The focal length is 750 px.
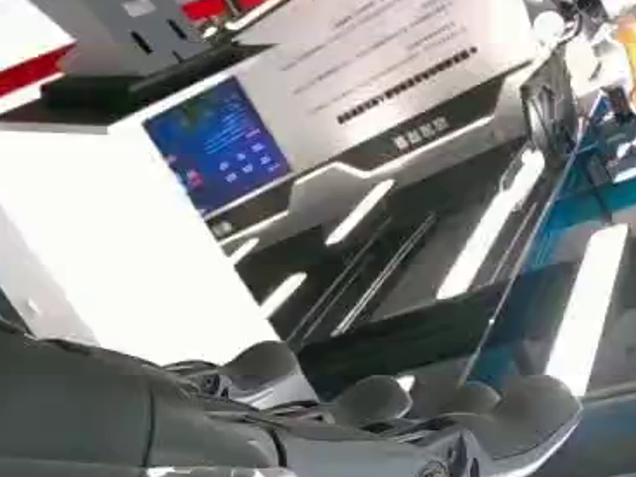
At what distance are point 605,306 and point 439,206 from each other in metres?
4.62

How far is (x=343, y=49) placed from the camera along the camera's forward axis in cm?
801.9

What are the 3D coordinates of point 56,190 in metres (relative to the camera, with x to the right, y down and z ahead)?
(-1.190, -0.222, 3.543)

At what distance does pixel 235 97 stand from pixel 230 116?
228mm

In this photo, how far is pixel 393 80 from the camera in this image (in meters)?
7.97

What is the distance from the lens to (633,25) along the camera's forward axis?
1.81m

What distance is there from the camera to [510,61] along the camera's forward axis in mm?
7355

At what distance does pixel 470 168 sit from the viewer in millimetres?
7869

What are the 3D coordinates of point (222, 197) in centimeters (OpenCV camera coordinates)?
(-105.6, -46.6, 859.3)

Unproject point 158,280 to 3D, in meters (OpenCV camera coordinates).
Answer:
(-0.783, 0.208, 3.823)

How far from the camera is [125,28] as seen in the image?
134.9 cm

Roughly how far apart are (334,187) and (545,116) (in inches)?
154.43

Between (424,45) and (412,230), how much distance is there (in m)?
1.93

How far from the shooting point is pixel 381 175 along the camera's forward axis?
28.104 feet

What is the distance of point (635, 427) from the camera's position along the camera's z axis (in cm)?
243.4

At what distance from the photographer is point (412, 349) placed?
444.1 cm

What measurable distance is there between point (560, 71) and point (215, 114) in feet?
13.80

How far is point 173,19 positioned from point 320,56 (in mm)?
6933
